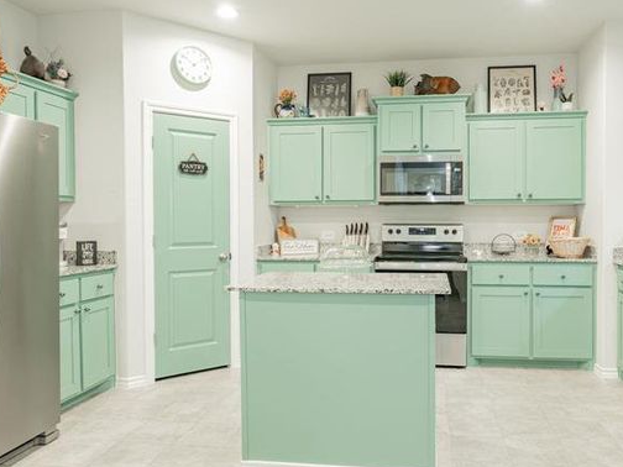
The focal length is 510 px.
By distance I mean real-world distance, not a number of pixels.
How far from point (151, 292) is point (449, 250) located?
101 inches

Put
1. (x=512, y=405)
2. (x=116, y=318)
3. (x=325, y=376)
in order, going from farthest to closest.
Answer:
(x=116, y=318)
(x=512, y=405)
(x=325, y=376)

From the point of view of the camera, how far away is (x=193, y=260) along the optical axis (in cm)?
419

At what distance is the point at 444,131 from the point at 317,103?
1.35 metres

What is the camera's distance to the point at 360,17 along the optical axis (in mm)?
3860

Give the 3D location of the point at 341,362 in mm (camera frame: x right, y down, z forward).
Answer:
(157, 625, 2451)

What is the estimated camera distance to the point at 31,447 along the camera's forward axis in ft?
9.69

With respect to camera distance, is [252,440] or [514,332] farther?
[514,332]

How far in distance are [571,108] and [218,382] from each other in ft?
12.4

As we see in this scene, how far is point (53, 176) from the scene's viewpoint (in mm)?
3027

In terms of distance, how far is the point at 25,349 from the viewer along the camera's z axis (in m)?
2.80

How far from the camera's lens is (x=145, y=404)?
3610 millimetres

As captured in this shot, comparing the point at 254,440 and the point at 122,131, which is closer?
the point at 254,440

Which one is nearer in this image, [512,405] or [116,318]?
[512,405]

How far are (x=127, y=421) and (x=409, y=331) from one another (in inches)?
78.5

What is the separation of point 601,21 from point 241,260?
3.50 metres

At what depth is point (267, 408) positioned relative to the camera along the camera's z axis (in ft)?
8.37

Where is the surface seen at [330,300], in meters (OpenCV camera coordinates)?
(0.10, 0.33, 2.46)

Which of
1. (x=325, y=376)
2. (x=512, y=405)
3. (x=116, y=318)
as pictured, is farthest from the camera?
(x=116, y=318)

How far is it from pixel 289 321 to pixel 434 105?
2827 millimetres

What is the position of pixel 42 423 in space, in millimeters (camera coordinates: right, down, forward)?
(-1447, 1034, 2934)

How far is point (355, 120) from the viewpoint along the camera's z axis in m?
4.75

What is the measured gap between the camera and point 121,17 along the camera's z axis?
12.8 feet
